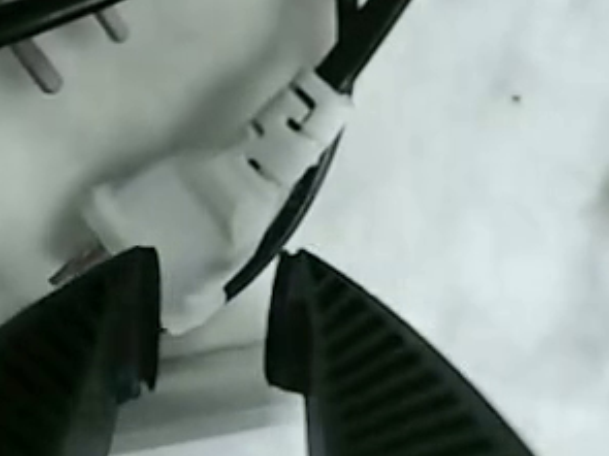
Operator: Find the distance between the white two-prong plug seen at [201, 209] and the camera.
(A) 6 cm
(B) 13 cm
(C) 3 cm
(D) 29 cm
Robot: B
Operator: Camera-to-point [494, 380] range?
(A) 16 cm
(B) 2 cm
(C) 8 cm
(D) 4 cm
Robot: A
Operator: Distance between point [397, 104] and the white two-prong plug seen at [201, 209] please
(A) 3 cm
(B) 6 cm
(C) 11 cm
(D) 2 cm
Robot: A
